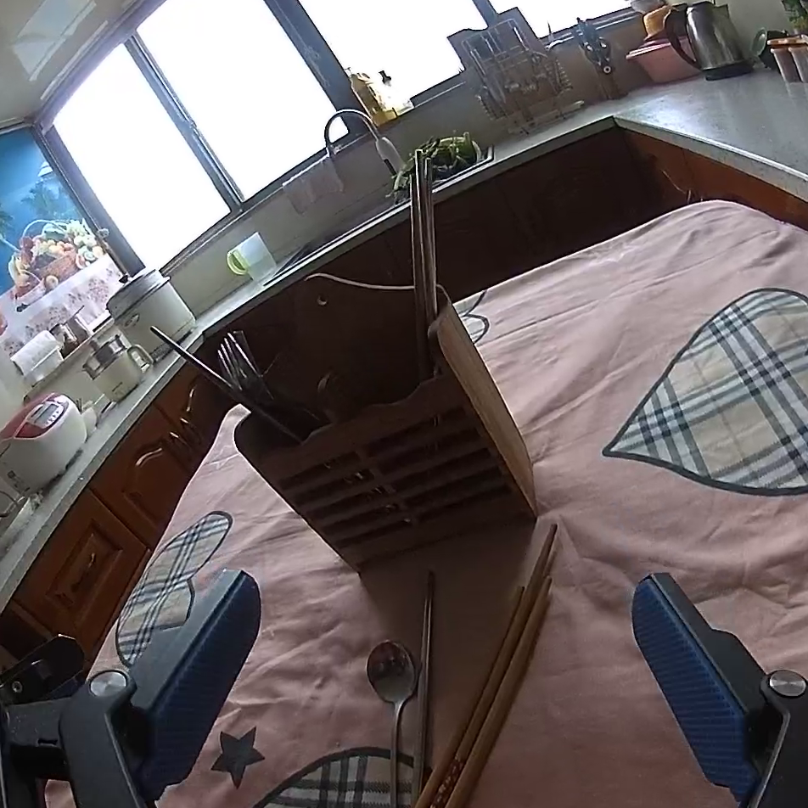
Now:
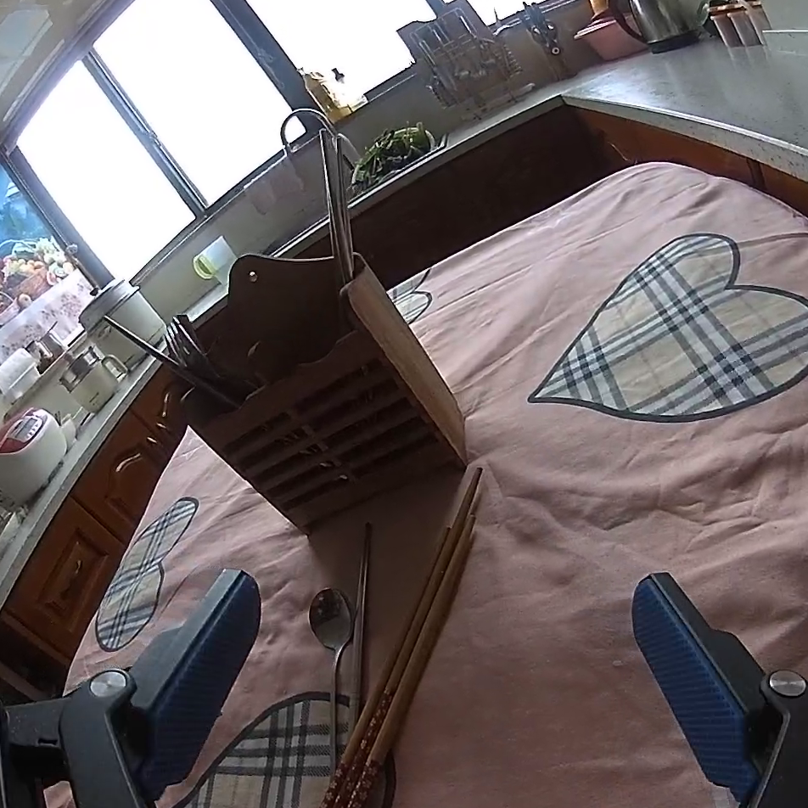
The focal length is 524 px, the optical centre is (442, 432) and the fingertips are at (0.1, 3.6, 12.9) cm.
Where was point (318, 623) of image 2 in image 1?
[378, 676]
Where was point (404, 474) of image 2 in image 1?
[471, 521]
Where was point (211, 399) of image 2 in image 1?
[269, 428]
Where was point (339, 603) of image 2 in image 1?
[405, 660]
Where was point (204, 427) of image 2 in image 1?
[260, 458]
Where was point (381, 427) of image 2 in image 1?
[455, 474]
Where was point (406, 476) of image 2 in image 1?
[472, 524]
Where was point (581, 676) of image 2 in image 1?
[663, 754]
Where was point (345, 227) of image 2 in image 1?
[429, 259]
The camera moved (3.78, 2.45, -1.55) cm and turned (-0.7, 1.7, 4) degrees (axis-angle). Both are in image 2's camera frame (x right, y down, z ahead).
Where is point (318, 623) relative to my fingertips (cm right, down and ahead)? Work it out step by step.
In image 1: (378, 676)
Lens distortion: too large to triangulate
Depth by eye ≈ 29.2 cm
Right of the camera ≈ -7.4 cm
Down from the camera ≈ 11.4 cm
Offset = (right, down, depth) - fingertips = (-7.4, 11.4, 29.2) - (0.1, 3.6, 12.9) = (-7.5, 7.8, 16.3) cm
If I closed now, would that point be between the fingertips? no
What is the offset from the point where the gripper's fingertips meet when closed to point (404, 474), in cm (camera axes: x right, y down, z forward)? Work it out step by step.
In image 1: (471, 521)
Lens distortion: small
Without the rotation = (471, 521) rotated by (0.7, -1.7, -4) degrees = (461, 513)
Parallax in x = 461 - 404 = 57 px
Pixels from centre = 461 - 442 = 19 px
Depth = (focal length · move right - pixels from centre · move ahead) / parallax = (524 · 3.78 - 19 · (-1.55)) / 57 = (1980.72 - (-29.45)) / 57 = 2010.17 / 57 = 35.3 cm
Right of the camera = (x - centre x) · depth / focal length = (404 - 442) · 35.3 / 524 = -2.6 cm
Down from the camera = (y - centre y) · depth / focal length = (474 - 432) · 35.3 / 524 = 2.8 cm
Offset = (right, down, depth) - fingertips = (-2.6, 2.8, 35.3) - (0.1, 3.6, 12.9) = (-2.7, -0.8, 22.4) cm
If I closed now, would that point be between the fingertips? no
